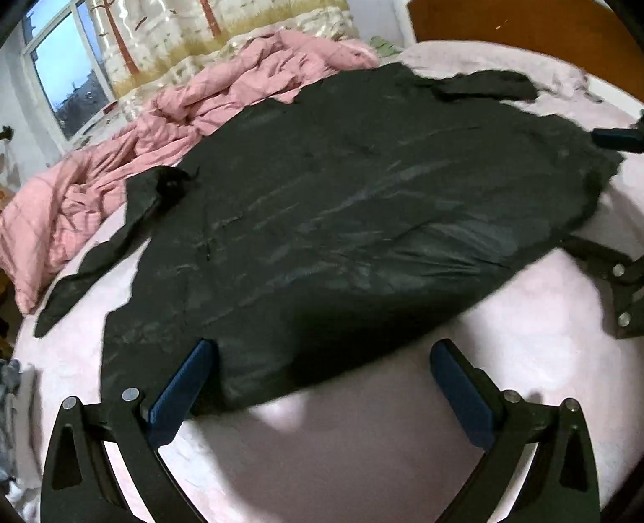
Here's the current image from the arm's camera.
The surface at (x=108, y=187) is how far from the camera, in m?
0.483
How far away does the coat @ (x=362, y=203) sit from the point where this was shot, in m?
0.173
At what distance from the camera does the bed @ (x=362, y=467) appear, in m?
0.080
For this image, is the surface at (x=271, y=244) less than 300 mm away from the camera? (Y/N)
Y.
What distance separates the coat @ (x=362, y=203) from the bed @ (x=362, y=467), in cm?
15.6
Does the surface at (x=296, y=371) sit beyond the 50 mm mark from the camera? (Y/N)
Y.
